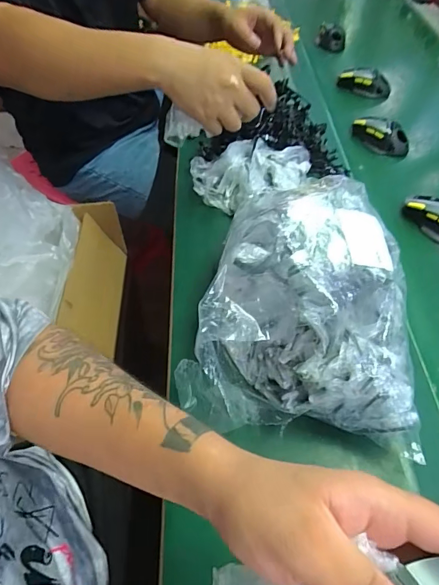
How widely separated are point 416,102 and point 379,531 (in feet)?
3.78

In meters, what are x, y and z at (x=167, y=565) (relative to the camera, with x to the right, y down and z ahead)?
(-0.048, 0.250, 0.362)

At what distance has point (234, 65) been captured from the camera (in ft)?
1.52

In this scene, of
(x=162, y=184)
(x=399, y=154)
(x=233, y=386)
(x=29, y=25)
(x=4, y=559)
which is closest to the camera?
(x=4, y=559)

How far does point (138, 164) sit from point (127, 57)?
0.38m

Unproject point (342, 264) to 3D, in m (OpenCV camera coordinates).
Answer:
(0.116, -0.027, 0.375)

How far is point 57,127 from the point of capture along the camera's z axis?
0.86 metres

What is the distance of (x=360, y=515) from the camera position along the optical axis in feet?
0.64

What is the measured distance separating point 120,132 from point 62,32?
382 mm

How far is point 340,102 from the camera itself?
0.85 metres

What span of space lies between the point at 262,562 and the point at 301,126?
0.66m

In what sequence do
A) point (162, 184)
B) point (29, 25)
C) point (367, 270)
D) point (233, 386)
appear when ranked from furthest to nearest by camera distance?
point (162, 184) → point (29, 25) → point (233, 386) → point (367, 270)

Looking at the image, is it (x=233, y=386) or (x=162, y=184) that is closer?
(x=233, y=386)

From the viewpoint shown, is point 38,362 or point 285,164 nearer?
point 38,362

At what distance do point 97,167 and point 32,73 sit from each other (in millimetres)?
333

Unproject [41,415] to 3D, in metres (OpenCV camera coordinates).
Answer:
(-0.139, 0.096, 0.309)

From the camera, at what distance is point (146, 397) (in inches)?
11.48

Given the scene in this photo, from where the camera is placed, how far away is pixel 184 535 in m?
0.37

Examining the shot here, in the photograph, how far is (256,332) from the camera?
0.37 meters

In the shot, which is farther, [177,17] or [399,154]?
[177,17]

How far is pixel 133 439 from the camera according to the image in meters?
0.27

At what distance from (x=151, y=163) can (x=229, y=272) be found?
1.871 ft

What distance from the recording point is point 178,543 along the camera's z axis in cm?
37.0
